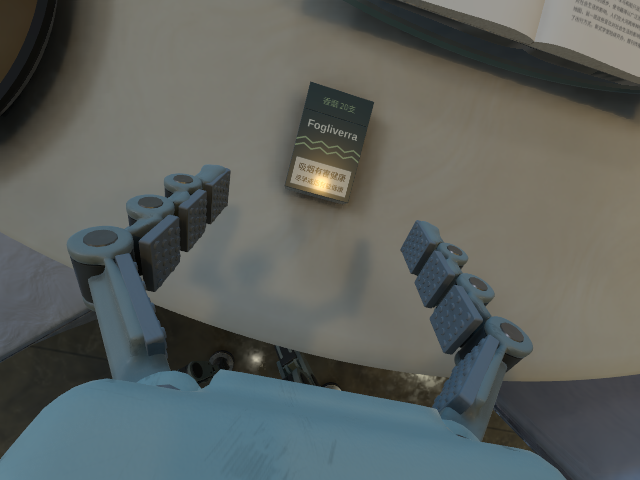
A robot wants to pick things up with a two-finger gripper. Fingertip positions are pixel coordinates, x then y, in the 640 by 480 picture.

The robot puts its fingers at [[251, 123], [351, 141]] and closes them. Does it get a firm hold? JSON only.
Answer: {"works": false, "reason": "finger_hits_object"}

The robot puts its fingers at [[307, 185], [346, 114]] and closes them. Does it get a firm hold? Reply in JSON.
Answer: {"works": false, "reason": "too_narrow"}

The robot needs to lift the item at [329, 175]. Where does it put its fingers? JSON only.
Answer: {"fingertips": [[284, 136], [367, 161]]}

